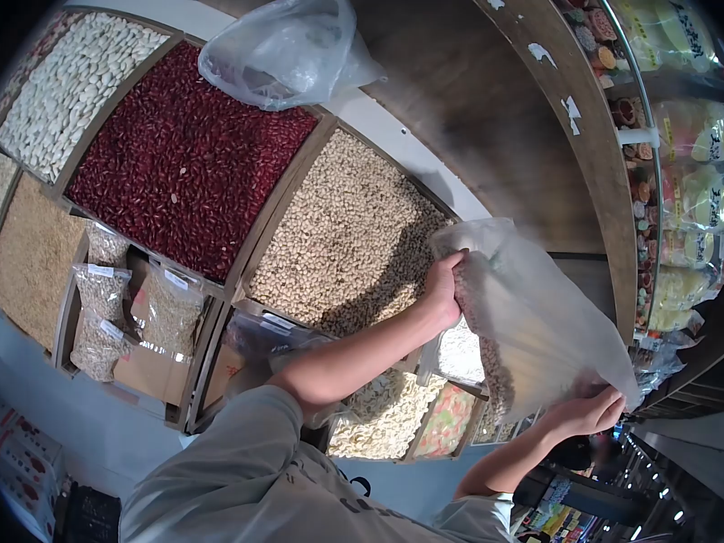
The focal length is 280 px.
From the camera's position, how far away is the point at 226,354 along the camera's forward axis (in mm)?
543

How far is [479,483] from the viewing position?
327mm

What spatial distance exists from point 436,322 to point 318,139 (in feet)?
1.097

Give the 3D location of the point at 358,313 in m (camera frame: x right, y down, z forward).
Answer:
(-0.006, 0.068, 0.454)

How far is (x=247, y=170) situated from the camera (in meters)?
0.361

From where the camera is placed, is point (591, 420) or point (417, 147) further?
point (417, 147)

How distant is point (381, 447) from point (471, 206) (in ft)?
2.296

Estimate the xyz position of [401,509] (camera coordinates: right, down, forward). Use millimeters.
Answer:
(281, 1849, 1544)

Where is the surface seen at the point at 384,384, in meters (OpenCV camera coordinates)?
(0.055, 0.288, 0.662)

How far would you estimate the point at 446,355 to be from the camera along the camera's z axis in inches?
23.17

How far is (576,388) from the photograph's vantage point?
242 mm

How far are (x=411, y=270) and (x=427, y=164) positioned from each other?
25.2 cm

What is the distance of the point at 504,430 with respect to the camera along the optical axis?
46.65 inches

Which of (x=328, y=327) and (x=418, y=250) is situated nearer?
(x=328, y=327)

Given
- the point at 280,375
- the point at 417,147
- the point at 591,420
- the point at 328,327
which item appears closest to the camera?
the point at 591,420

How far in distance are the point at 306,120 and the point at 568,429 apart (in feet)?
1.912

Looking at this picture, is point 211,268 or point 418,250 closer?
point 211,268

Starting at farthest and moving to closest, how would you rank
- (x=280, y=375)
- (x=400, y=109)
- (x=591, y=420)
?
(x=400, y=109) → (x=280, y=375) → (x=591, y=420)

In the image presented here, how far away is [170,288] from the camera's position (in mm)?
435

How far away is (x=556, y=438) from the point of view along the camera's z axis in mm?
231

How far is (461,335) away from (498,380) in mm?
265

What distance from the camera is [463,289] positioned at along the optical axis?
0.395 metres

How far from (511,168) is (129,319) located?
0.949m
